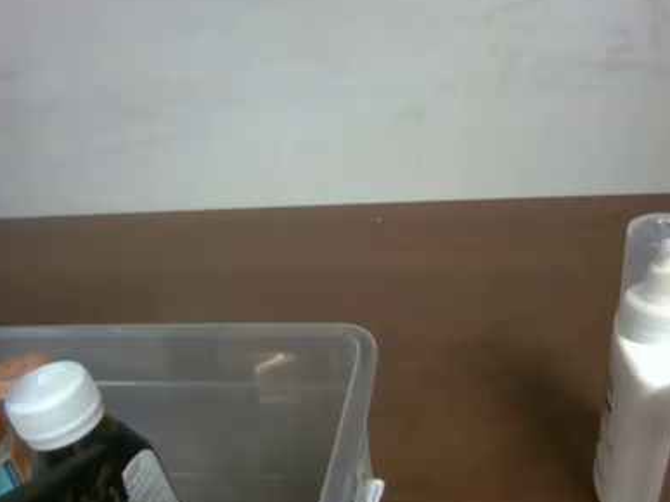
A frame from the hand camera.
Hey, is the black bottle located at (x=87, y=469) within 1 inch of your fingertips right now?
No.
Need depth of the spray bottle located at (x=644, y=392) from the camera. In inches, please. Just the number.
9
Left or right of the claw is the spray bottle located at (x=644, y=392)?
right
